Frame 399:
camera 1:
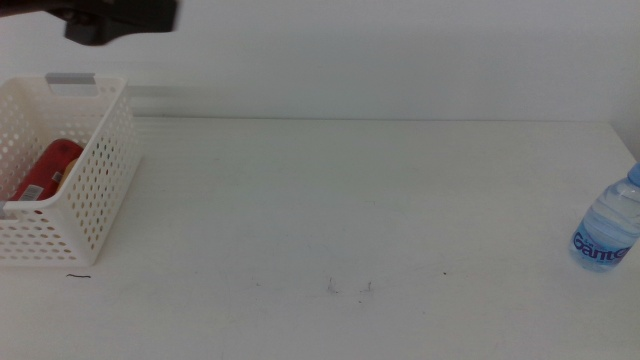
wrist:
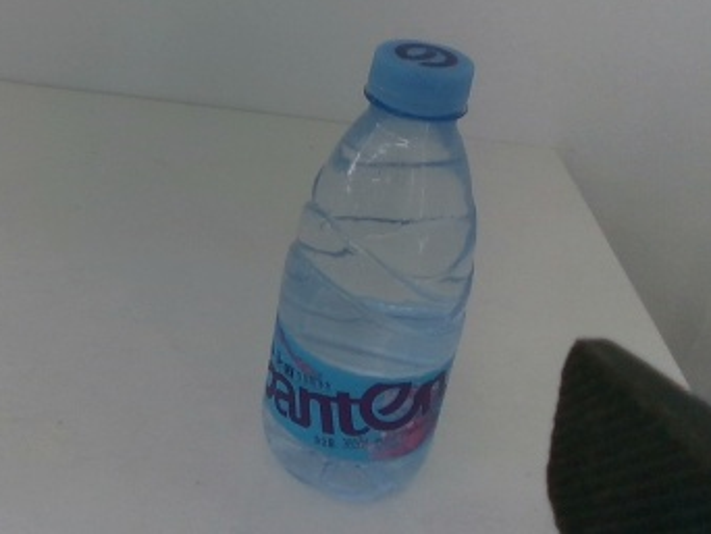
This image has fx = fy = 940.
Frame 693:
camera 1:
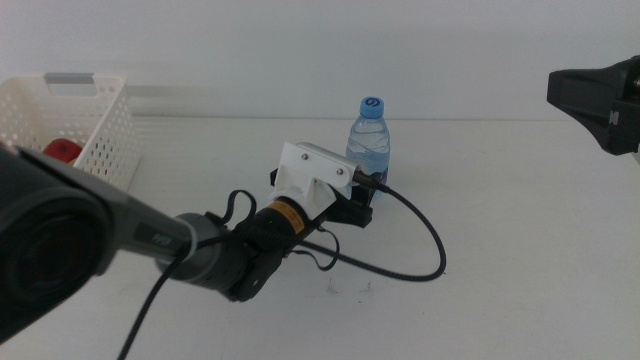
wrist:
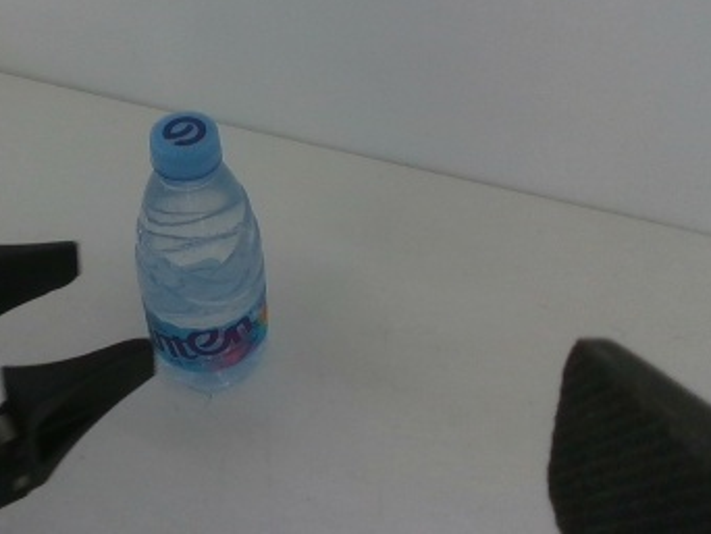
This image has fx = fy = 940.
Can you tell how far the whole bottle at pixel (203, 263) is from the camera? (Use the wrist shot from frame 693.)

About 442 mm.

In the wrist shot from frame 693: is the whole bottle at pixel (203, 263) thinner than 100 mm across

yep

